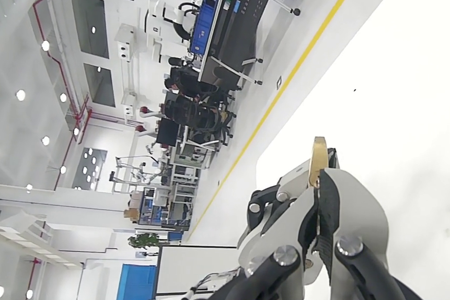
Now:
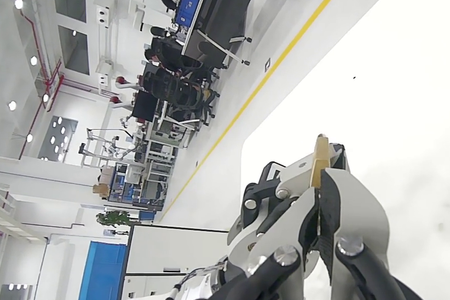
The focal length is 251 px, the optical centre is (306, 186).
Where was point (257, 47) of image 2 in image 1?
[268, 66]
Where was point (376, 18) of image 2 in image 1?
[370, 30]
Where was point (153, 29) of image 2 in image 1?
[170, 60]
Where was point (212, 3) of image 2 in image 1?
[223, 30]
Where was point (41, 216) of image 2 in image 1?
[77, 243]
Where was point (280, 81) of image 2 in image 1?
[292, 96]
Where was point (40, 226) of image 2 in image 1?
[76, 252]
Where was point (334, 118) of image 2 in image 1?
[337, 131]
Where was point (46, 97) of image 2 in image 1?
[77, 130]
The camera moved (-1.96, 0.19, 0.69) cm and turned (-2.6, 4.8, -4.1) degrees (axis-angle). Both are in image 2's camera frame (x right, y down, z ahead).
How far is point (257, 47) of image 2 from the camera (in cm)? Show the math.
In image 1: (268, 66)
Lens distortion: small
Without the rotation = (268, 66) rotated by (2.6, -4.8, 4.1) degrees = (255, 46)
Disparity in x = 255 - 257 = -2 px, too small to triangulate
Depth by eye ≈ 290.2 cm
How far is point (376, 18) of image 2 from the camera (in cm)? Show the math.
In image 1: (370, 30)
Lens distortion: too large to triangulate
Depth by eye ≈ 34.3 cm
